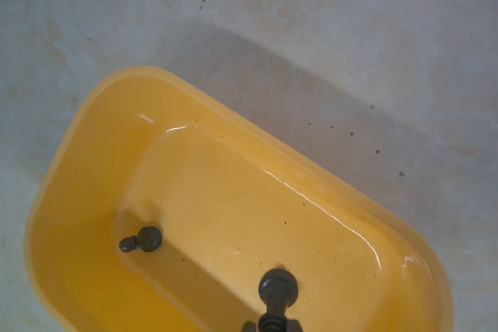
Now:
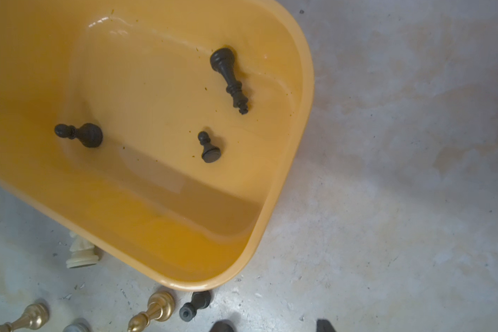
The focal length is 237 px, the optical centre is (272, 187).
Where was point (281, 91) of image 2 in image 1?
[369, 249]
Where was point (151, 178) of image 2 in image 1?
[209, 300]
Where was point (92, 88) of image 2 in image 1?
[159, 189]
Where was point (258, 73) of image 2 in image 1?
[346, 225]
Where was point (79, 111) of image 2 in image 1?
[140, 210]
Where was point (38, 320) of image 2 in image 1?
out of view
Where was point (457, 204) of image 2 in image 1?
out of view
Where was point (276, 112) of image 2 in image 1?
[360, 270]
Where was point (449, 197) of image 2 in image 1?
out of view
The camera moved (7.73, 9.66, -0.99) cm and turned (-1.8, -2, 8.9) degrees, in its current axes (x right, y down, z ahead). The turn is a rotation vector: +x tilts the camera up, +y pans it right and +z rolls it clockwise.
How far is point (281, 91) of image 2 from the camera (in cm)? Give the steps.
Same point in image 1: (369, 249)
Lens distortion: small, but non-square pixels can throw off triangulation
Depth by eye ≈ 18.6 cm
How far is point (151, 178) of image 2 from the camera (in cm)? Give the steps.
Same point in image 1: (209, 300)
Lens distortion: small, but non-square pixels can throw off triangulation
Depth by eye ≈ 21.4 cm
